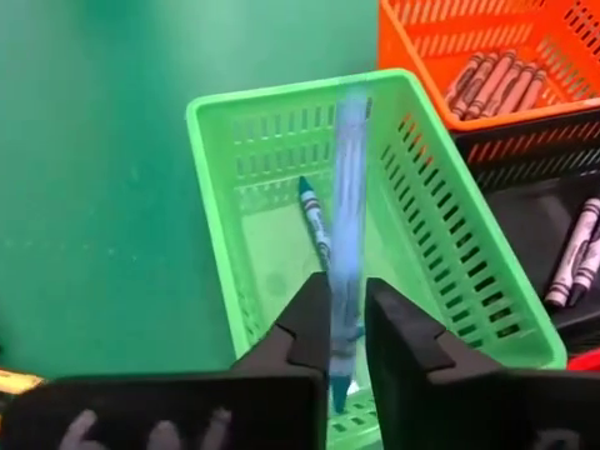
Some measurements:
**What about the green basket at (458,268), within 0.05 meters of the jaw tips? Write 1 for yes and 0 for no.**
0

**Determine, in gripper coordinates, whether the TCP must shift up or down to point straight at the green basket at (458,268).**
down

